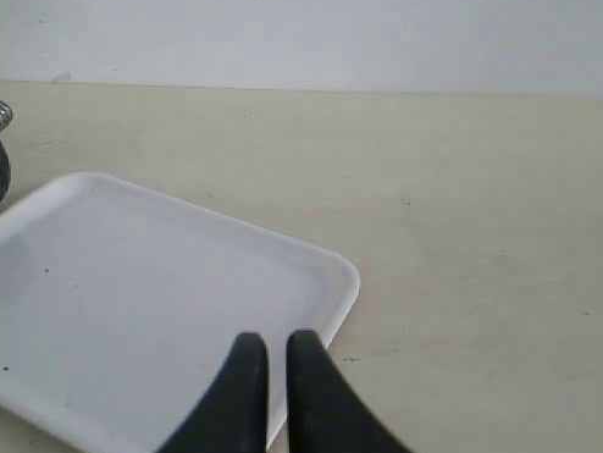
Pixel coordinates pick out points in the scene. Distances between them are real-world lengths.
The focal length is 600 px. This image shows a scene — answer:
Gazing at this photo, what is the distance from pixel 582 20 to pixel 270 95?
32.5cm

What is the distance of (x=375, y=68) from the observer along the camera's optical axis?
0.647 metres

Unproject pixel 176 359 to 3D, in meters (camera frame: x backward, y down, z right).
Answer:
(-0.338, 0.075, -0.070)

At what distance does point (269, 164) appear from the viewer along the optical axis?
0.525 m

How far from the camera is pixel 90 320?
360 millimetres

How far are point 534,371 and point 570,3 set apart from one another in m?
0.421

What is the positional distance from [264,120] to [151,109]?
117mm

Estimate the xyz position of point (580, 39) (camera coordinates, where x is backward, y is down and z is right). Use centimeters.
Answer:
(-62.9, -19.2, 28.6)

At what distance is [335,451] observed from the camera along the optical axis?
0.251 feet

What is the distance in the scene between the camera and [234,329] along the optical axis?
0.360 m

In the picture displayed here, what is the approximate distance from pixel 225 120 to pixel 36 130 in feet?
0.584

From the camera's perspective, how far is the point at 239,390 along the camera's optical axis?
0.305ft

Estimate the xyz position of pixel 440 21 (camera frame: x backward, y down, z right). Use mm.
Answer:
(-615, -209, 141)

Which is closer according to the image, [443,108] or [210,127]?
[210,127]

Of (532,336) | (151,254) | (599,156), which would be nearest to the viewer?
(532,336)

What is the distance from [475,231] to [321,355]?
0.373 metres

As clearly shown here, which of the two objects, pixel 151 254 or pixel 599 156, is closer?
pixel 151 254

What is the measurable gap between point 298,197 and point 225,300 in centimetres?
13.5

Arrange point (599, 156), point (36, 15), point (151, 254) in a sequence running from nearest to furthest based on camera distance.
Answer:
point (151, 254) → point (599, 156) → point (36, 15)

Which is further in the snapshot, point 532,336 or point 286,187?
point 286,187

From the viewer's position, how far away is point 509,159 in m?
0.552

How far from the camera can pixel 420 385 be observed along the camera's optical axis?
33.4 cm

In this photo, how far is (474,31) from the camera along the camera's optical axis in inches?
24.49
